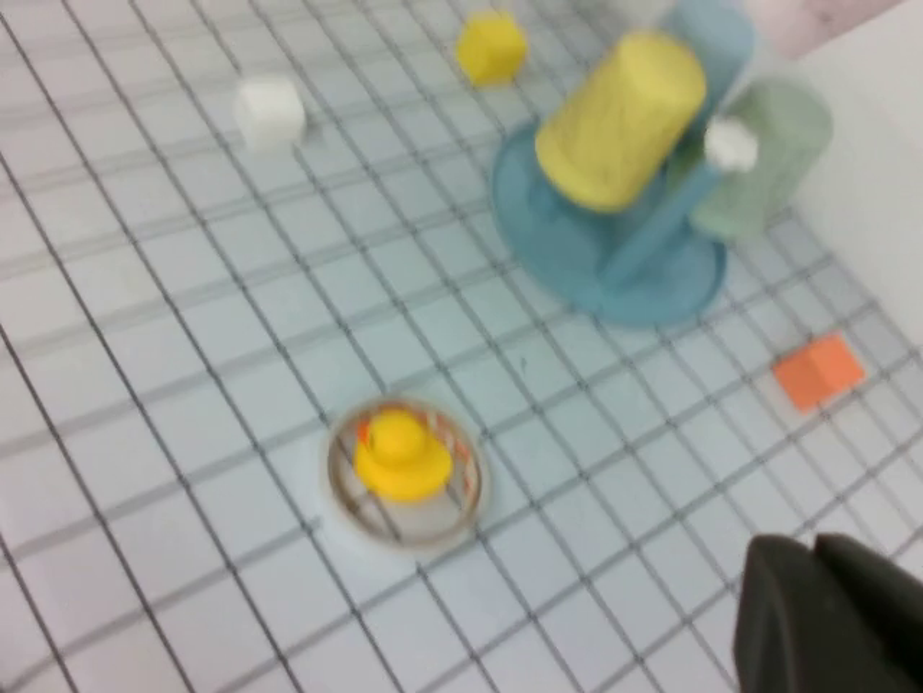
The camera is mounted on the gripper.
Question: Sliding the orange cube at (822,368) straight sideways in the image until it meets the yellow duck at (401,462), which direction would it travel: right or left?
Answer: Left.

Question: To correct an aim that landed on the yellow duck when the orange cube at (822,368) was the target, which way in the image should it move, right or left?
Answer: Right.

